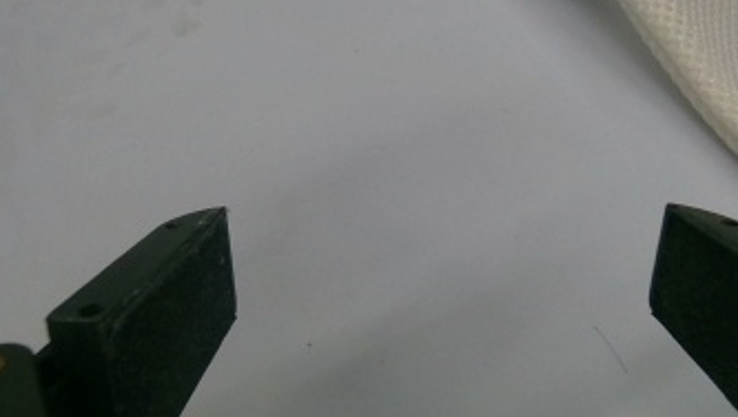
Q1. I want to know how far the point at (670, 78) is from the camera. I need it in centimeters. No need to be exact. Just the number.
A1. 17

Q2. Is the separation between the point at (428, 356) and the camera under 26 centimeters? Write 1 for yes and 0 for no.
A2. 1

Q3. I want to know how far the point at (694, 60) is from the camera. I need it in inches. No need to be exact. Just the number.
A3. 6

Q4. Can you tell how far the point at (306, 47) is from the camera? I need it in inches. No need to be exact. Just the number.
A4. 8

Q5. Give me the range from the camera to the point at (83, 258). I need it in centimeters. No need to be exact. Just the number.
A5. 16

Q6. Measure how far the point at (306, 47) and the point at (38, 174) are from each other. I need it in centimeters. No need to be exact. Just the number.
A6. 11

